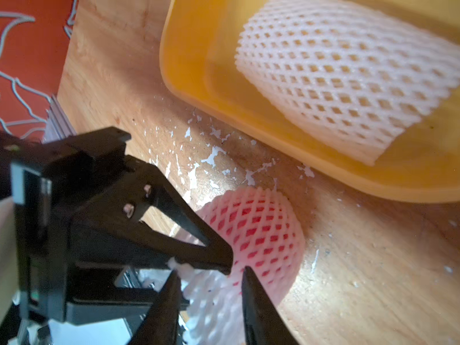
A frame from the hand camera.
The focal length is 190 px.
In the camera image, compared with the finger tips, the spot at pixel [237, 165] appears higher.
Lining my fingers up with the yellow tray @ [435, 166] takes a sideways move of 14 centimetres right.
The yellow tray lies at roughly 12 centimetres from the camera.
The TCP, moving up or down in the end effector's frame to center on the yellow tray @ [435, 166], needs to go 3 centimetres up.
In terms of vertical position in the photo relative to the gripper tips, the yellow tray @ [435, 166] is further up.
